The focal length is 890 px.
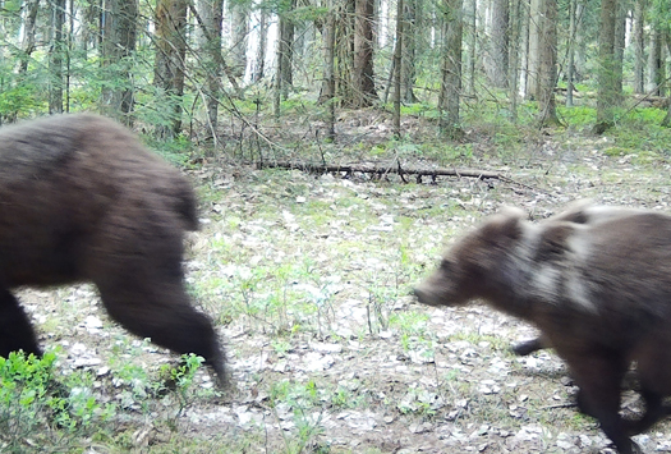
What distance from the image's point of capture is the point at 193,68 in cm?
1236

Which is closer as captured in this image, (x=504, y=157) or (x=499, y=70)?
(x=504, y=157)

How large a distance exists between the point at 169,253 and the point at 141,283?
27cm

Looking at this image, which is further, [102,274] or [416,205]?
[416,205]

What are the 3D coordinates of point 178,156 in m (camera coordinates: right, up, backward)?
(-2.37, 1.06, -13.47)

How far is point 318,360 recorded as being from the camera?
24.2 feet

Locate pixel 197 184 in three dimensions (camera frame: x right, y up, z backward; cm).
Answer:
(-205, 63, -1330)

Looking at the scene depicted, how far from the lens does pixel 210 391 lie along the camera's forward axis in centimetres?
635

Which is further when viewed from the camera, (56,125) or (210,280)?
(210,280)

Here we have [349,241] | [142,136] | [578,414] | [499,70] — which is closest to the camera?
[578,414]

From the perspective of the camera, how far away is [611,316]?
5597mm

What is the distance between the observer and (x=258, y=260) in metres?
10.1

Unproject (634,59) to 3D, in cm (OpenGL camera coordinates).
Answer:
(1228, 688, -3592)

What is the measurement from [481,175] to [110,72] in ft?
18.4

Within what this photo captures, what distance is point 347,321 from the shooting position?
327 inches

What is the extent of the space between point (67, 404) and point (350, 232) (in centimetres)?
606

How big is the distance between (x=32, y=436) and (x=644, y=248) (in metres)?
4.05

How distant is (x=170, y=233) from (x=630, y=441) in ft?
10.9

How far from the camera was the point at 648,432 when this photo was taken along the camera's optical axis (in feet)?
20.0

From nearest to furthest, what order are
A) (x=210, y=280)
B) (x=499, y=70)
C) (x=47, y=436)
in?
1. (x=47, y=436)
2. (x=210, y=280)
3. (x=499, y=70)

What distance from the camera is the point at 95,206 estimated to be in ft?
19.4

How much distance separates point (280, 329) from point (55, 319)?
205 centimetres

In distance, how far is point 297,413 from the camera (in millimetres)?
5871
